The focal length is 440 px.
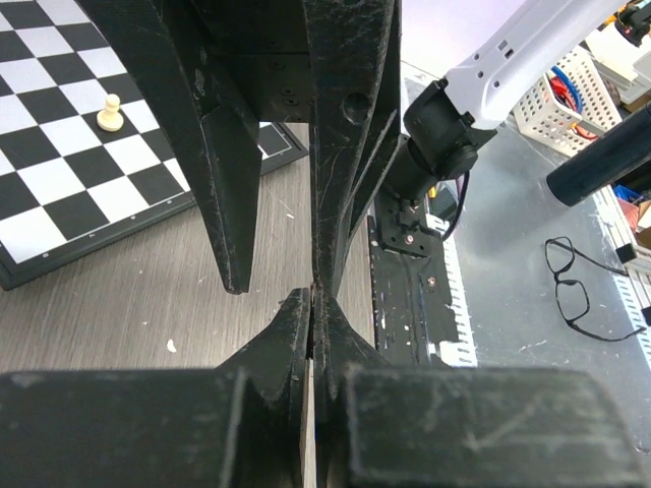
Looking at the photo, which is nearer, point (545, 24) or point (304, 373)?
point (304, 373)

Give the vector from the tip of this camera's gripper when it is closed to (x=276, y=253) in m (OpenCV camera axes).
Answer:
(-0.043, -0.009, 0.285)

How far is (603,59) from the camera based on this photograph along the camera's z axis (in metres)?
1.121

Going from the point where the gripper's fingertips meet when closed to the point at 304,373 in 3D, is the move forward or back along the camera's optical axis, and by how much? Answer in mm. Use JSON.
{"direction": "back", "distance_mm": 60}

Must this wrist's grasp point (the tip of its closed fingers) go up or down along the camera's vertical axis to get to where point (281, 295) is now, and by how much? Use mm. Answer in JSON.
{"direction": "down", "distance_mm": 30}

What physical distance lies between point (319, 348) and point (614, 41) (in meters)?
1.514

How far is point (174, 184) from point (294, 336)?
329 millimetres

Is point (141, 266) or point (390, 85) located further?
point (141, 266)

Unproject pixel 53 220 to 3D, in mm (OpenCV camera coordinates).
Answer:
(-207, -18, 328)

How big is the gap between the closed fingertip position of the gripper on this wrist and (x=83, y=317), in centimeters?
25.0

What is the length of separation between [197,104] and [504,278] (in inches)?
20.81

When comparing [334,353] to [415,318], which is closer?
[334,353]

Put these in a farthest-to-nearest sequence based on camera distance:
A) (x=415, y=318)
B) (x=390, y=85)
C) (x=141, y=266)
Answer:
1. (x=415, y=318)
2. (x=141, y=266)
3. (x=390, y=85)

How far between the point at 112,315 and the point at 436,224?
0.395m

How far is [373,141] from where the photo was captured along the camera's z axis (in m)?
0.159

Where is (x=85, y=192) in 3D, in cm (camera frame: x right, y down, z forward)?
(-19.4, -4.2, 35.0)

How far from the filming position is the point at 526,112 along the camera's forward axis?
803 millimetres

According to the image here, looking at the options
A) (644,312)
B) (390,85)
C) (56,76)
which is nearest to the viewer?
(390,85)

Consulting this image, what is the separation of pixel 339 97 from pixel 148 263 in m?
0.295

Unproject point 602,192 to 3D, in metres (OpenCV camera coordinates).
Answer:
(0.534, -0.099, 0.851)

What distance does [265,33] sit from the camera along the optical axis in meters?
0.138

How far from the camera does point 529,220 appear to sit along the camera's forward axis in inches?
26.78

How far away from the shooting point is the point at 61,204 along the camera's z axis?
1.104ft

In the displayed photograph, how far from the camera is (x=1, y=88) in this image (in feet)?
1.179

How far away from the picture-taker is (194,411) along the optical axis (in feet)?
0.106

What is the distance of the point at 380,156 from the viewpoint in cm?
18.2

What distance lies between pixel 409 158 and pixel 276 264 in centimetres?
20.5
